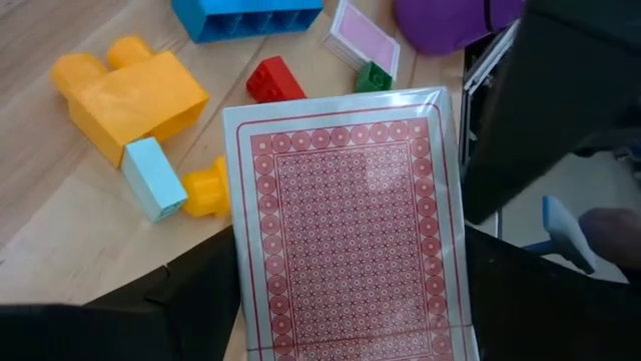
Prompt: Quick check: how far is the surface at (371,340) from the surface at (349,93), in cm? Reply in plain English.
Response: About 27.9 cm, straight-line.

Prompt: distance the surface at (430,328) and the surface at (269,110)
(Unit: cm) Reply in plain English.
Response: I'd say 8.1 cm.

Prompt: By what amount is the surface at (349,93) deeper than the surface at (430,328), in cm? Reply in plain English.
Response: It's 24.2 cm farther away.

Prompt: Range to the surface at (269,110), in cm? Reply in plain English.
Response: 9.9 cm.

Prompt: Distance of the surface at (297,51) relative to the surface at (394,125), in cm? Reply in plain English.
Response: Roughly 24.6 cm.

